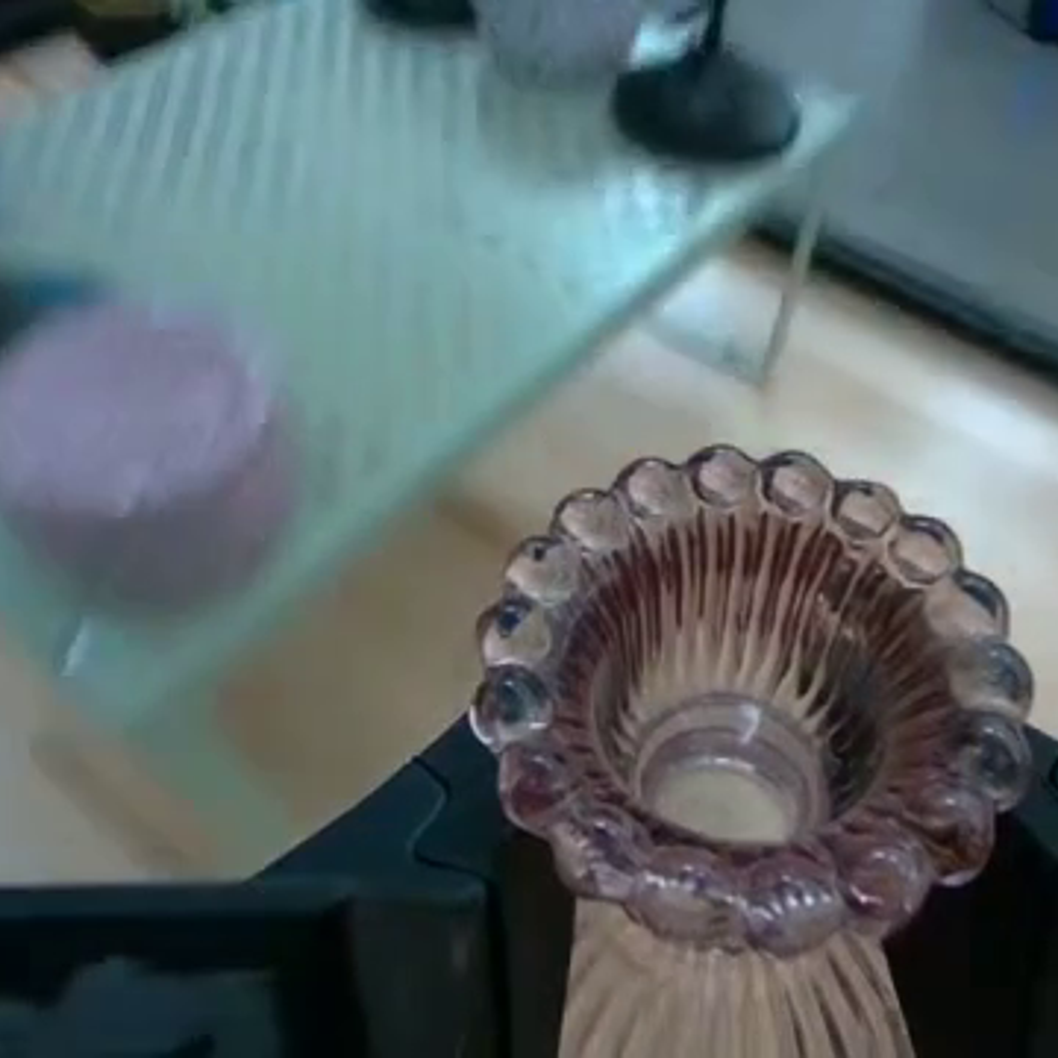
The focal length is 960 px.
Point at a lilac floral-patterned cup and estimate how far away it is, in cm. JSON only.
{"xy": [121, 439], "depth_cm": 19.7}
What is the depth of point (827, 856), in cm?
6.6
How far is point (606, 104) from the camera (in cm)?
34.4
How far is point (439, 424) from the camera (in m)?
0.25
